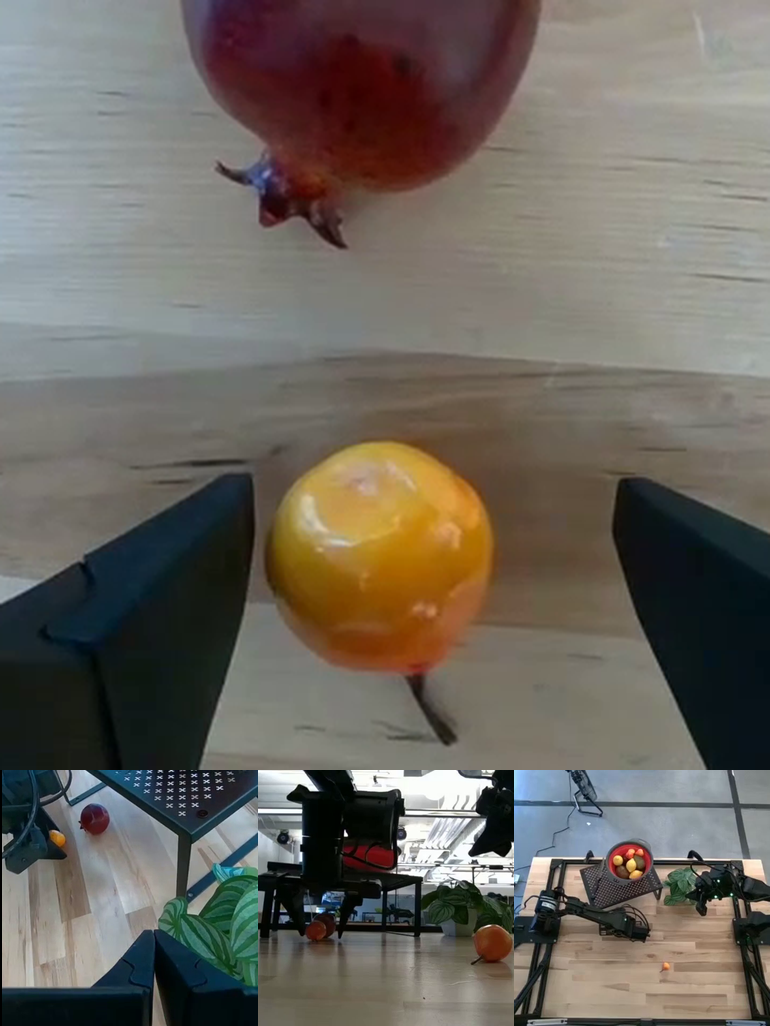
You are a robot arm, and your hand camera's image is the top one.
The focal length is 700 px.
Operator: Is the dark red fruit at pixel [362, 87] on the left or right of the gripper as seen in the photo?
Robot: Left!
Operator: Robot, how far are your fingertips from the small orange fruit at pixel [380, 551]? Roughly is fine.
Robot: Around 0.02 metres, I'd say.
